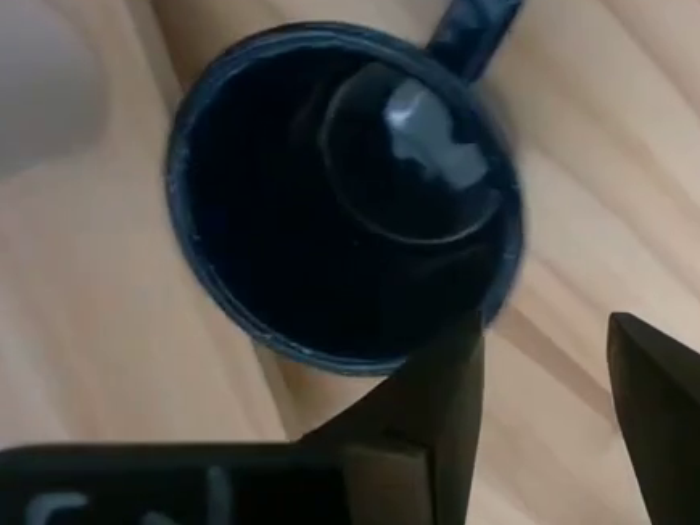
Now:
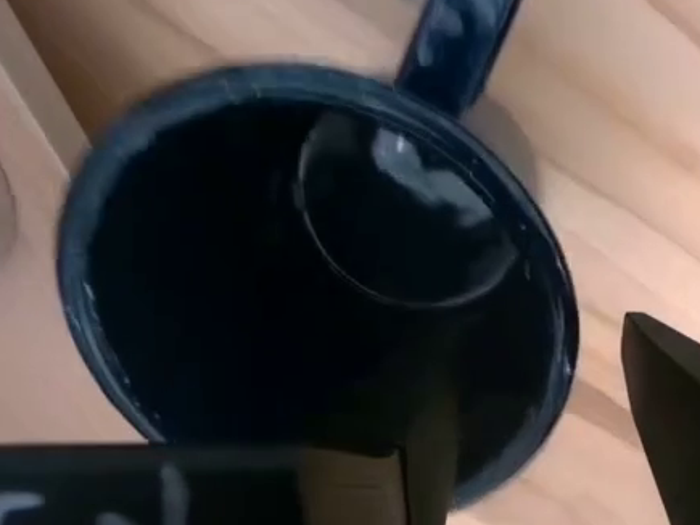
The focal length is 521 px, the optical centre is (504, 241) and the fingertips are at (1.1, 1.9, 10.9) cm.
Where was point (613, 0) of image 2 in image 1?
[596, 22]
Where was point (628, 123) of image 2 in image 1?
[596, 119]
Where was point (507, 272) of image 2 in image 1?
[483, 224]
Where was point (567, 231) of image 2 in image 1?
[536, 199]
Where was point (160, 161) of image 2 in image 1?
[246, 88]
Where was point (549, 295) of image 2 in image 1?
[507, 234]
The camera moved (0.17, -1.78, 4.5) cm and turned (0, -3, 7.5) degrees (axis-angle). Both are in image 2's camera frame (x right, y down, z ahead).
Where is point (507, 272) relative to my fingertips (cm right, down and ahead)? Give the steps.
Match in image 1: (483, 224)
Lens distortion: small
Corrected for the turn = (483, 224) rotated by (0, 3, -7.5) degrees = (508, 225)
Parallax in y = 225 - 272 = -47 px
Pixels from centre = 225 - 241 = -16 px
Depth = (focal length * move down - pixels from centre * move ahead) / parallax = (521 * (-1.78) - (-16) * 4.5) / (-47) = (-927.38 - (-72)) / (-47) = -855.38 / (-47) = 18.2 cm
Right of the camera = (x - centre x) * depth / focal length = (507 - 504) * 18.2 / 521 = 0.1 cm
Down from the camera = (y - centre y) * depth / focal length = (272 - 241) * 18.2 / 521 = 1.1 cm
Offset = (right, down, depth) - fingertips = (0.1, 1.1, 18.2) - (1.1, 1.9, 10.9) = (-1.0, -0.8, 7.3) cm
Is that point where the fingertips would close? no
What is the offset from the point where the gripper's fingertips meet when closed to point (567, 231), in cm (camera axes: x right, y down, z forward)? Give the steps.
Match in image 1: (536, 199)
Lens distortion: small
Corrected for the turn = (536, 199) rotated by (0, 3, -7.5) degrees = (558, 193)
Parallax in y = 193 - 231 = -38 px
Pixels from centre = 193 - 241 = -48 px
Depth = (focal length * move down - pixels from centre * move ahead) / parallax = (521 * (-1.78) - (-48) * 4.5) / (-38) = (-927.38 - (-216)) / (-38) = -711.38 / (-38) = 18.7 cm
Right of the camera = (x - centre x) * depth / focal length = (567 - 504) * 18.7 / 521 = 2.3 cm
Down from the camera = (y - centre y) * depth / focal length = (231 - 241) * 18.7 / 521 = -0.4 cm
Offset = (right, down, depth) - fingertips = (2.3, -0.4, 18.7) - (1.1, 1.9, 10.9) = (1.2, -2.3, 7.8) cm
Is that point where the fingertips would close? no
